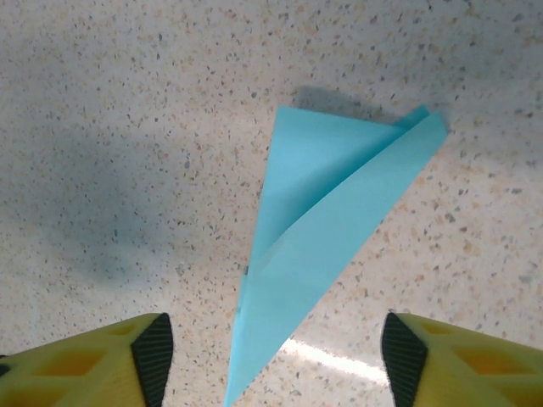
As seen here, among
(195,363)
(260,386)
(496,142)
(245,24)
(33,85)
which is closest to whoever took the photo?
(496,142)

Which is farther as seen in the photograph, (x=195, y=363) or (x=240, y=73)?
(x=195, y=363)

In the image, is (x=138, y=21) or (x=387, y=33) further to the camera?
(x=138, y=21)

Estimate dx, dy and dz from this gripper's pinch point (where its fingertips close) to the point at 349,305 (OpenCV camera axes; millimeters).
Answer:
(40, 19, 87)

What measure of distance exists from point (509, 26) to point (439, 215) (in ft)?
0.278

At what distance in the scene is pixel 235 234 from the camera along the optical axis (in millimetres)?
205

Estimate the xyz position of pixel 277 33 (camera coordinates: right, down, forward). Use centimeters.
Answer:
(0.2, -9.5, 18.0)

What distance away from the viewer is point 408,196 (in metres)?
0.162

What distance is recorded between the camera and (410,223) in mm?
163

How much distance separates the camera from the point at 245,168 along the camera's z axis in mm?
197

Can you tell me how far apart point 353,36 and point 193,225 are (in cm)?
14.4

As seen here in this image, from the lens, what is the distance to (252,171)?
19.6cm

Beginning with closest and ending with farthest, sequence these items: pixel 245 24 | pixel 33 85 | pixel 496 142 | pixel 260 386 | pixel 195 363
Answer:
pixel 496 142 < pixel 245 24 < pixel 260 386 < pixel 195 363 < pixel 33 85

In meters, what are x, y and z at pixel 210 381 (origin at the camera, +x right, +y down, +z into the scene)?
(-0.042, 0.120, 0.226)

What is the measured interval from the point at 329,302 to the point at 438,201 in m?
0.078

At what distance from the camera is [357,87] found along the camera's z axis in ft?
0.545

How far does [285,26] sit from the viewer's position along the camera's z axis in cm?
17.8

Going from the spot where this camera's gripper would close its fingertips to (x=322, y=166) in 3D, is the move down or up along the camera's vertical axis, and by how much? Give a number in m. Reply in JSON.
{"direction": "up", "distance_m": 0.056}

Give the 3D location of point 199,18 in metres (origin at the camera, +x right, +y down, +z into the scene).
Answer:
(-0.044, -0.114, 0.199)

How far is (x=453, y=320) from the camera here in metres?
0.159

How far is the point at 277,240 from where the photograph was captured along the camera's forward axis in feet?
0.634

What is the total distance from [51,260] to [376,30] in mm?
305

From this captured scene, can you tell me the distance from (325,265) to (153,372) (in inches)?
4.59

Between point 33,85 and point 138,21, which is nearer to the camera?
point 138,21

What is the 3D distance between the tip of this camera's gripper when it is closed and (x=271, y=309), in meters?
0.110

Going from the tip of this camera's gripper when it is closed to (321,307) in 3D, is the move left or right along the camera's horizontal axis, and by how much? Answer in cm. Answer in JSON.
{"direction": "right", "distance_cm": 2.6}

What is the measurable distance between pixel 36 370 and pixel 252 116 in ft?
0.516
